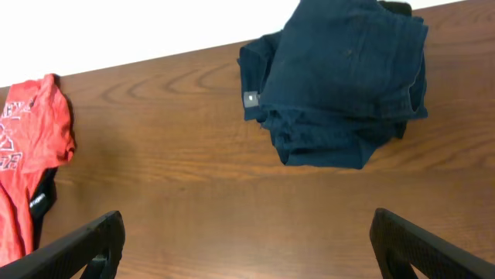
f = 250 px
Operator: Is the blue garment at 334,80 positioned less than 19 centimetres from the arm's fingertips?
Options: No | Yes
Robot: No
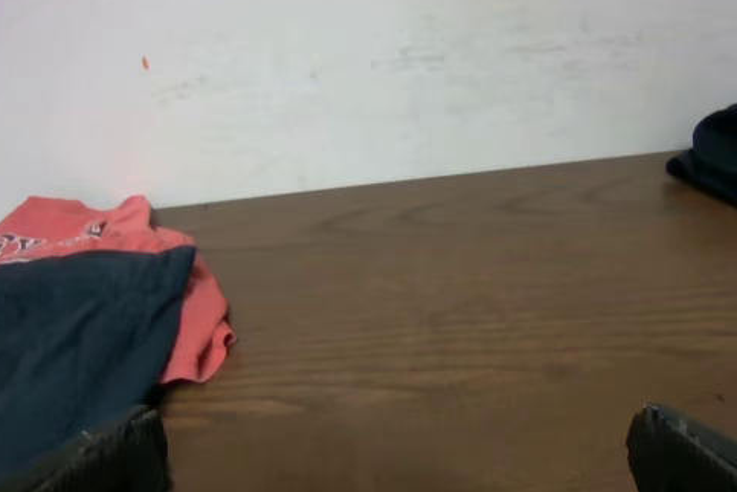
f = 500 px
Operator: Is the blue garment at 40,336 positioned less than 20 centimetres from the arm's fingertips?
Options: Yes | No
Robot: No
